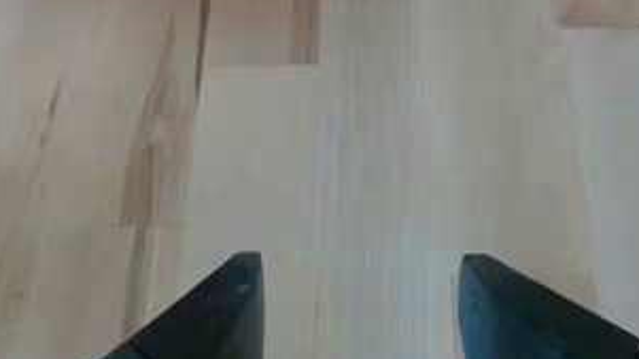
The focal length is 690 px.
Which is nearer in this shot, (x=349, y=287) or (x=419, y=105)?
(x=349, y=287)

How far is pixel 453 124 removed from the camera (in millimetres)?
238

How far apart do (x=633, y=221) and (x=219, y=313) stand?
175 mm

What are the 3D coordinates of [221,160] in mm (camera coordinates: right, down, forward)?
(-34, -7, 240)

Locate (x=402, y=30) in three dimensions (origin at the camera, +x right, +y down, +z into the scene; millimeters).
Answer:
(31, -55, 256)

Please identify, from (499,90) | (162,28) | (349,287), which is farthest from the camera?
(162,28)

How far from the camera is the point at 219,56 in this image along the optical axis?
258 mm

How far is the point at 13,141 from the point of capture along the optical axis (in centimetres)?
25.0

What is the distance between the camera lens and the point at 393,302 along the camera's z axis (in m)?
0.214

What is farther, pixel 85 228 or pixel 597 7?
pixel 597 7

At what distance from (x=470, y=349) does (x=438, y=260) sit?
0.387ft

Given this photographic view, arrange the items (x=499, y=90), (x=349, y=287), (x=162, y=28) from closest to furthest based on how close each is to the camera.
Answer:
(x=349, y=287) → (x=499, y=90) → (x=162, y=28)

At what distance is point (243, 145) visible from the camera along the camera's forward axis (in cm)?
24.1

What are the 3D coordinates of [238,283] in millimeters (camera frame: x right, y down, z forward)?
(-11, 14, 93)

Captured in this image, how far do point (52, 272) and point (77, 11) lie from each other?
0.110m

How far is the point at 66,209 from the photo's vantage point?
0.236 metres

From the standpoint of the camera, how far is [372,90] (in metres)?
0.246

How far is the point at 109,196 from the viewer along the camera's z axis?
23.7cm

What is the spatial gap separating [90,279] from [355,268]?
8.7 centimetres

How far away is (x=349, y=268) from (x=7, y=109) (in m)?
0.144

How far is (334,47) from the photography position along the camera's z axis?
256 millimetres

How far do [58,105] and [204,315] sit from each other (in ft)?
0.648

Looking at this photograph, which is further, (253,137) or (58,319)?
(253,137)
